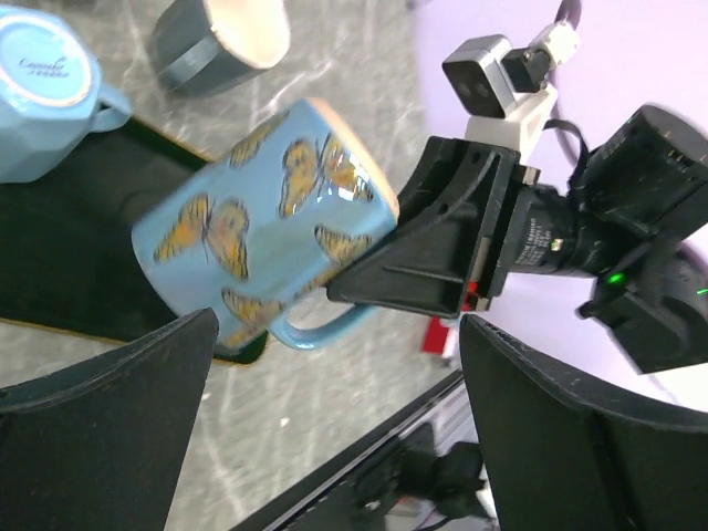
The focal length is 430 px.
(1) What's the remaining forward stroke to the light blue mug located at 58,100, in mm? Roughly is fine.
Solution: The light blue mug located at 58,100 is 132 millimetres ahead.
(2) What distance separates the black tray located at 72,279 from the camera, in mm? Roughly is fine.
Solution: The black tray located at 72,279 sits about 328 millimetres away.
(3) Camera view: the light blue mug located at 58,100 left or right of the gripper?
Solution: The light blue mug located at 58,100? left.
(4) how far sideways is the black tray located at 72,279 from the tool tip
[mm] Roughly is fine.
Solution: Roughly 210 millimetres to the left.
